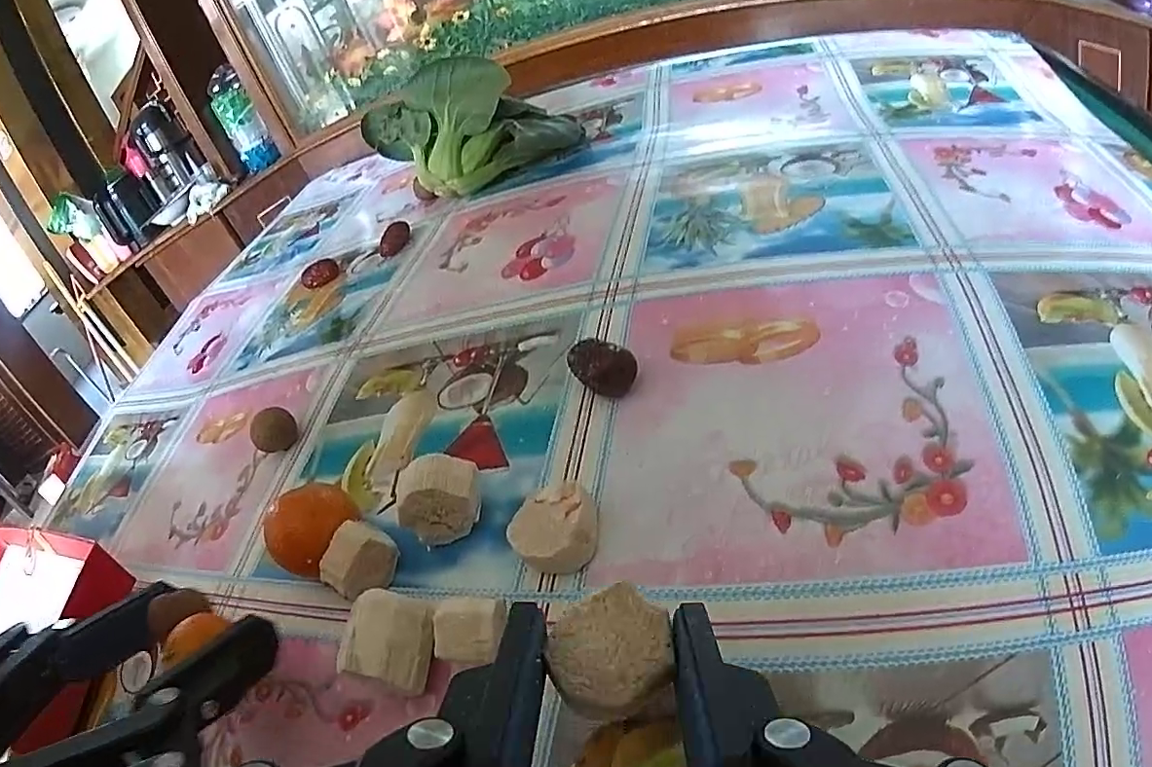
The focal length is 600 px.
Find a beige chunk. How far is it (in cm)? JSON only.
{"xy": [612, 656], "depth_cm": 10.4}
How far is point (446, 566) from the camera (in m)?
0.181
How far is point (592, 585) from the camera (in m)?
0.162
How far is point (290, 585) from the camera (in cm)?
19.6
